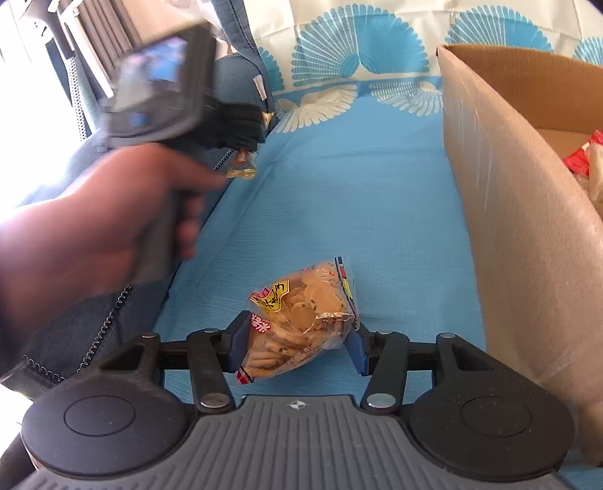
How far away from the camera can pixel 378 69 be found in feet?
1.41

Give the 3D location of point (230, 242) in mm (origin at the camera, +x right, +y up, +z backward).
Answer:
(-73, 11, -295)

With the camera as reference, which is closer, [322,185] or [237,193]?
[322,185]

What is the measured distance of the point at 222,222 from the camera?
329 mm

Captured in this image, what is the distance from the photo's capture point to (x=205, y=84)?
0.14 m

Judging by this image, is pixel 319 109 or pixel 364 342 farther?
pixel 319 109

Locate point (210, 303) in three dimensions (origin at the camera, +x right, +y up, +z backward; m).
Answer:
(-0.080, -0.046, -0.243)

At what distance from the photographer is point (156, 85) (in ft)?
0.42

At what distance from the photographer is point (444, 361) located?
2.75 inches

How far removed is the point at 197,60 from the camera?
0.13m

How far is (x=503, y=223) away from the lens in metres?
0.12

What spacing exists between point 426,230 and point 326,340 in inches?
6.07

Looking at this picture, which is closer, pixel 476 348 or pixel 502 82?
pixel 476 348

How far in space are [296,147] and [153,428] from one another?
40.6 centimetres

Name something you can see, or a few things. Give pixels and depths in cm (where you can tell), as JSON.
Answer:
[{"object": "red packet", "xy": [582, 154]}, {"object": "cardboard box", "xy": [505, 181], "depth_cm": 10.7}]

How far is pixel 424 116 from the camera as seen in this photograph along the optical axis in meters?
0.36

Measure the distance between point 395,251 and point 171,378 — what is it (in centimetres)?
20.6
